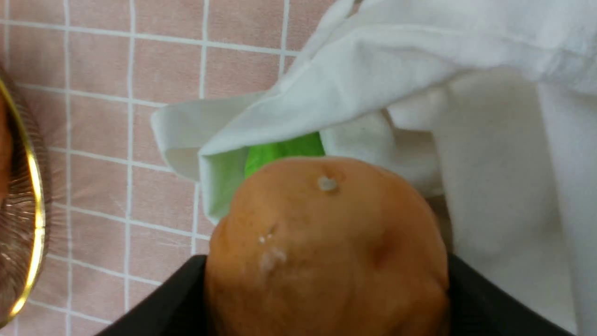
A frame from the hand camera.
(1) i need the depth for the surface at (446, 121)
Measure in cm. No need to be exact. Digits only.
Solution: 19
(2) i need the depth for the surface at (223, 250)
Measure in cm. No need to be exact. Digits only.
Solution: 9
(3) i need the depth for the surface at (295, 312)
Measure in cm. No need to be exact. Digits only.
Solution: 8
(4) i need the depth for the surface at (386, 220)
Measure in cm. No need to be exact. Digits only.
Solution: 9
